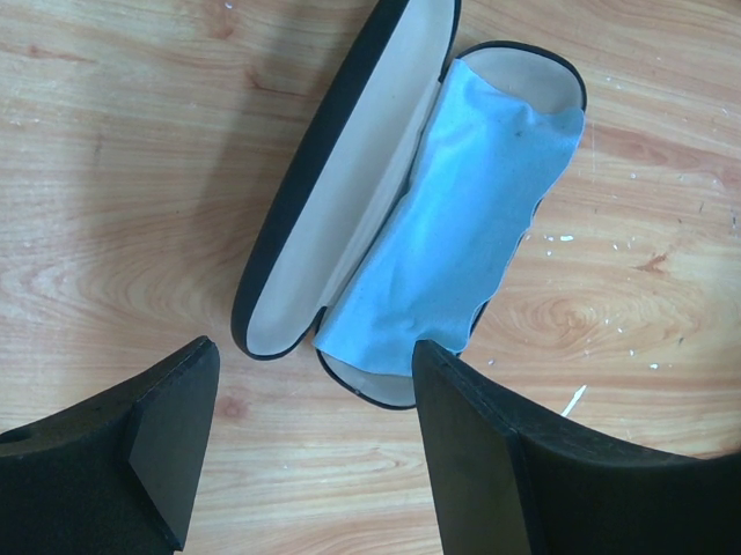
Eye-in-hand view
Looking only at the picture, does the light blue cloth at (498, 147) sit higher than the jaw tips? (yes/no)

Yes.

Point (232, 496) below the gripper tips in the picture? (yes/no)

Yes.

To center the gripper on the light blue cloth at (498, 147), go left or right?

right

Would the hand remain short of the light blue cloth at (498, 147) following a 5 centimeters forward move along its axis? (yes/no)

Yes.

